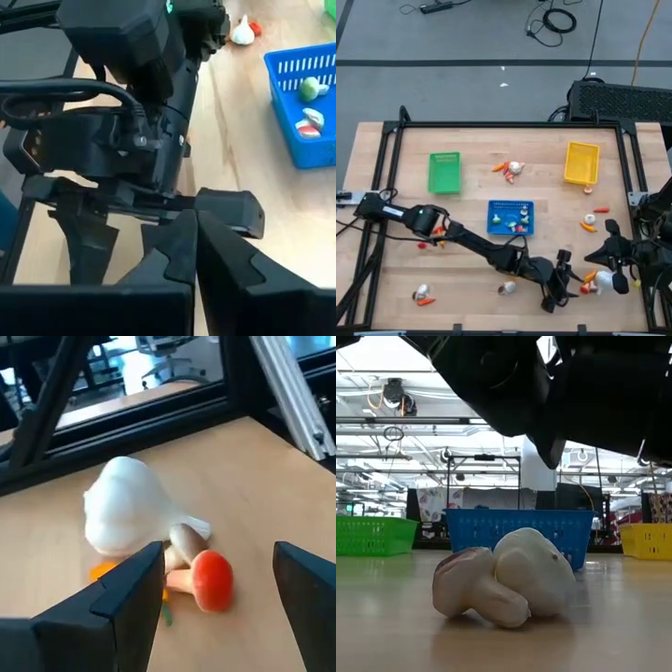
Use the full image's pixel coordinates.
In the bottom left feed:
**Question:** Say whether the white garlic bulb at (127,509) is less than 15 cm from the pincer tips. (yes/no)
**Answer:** yes

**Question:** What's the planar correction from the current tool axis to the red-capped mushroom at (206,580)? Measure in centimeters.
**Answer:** Centering the claw on the red-capped mushroom at (206,580) means moving it 0.5 cm left and 2.6 cm down.

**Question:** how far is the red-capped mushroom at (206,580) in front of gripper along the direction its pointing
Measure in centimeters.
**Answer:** Only counting the approach direction, the red-capped mushroom at (206,580) is forward of the fingertip plane by 2.5 cm.

